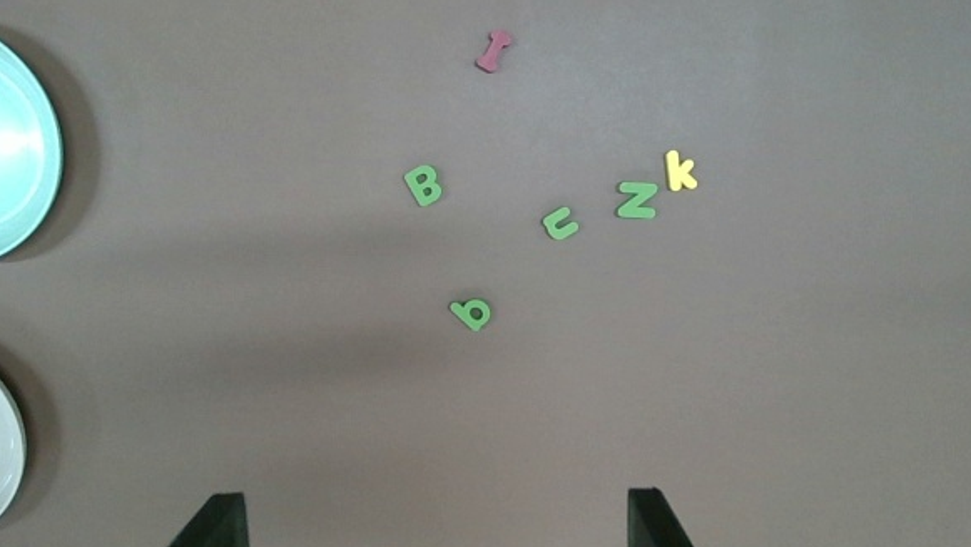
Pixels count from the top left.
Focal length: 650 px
Tell me the gap between the fingertips and the green letter at (420, 178). Roughly is fine.
0.40 m.
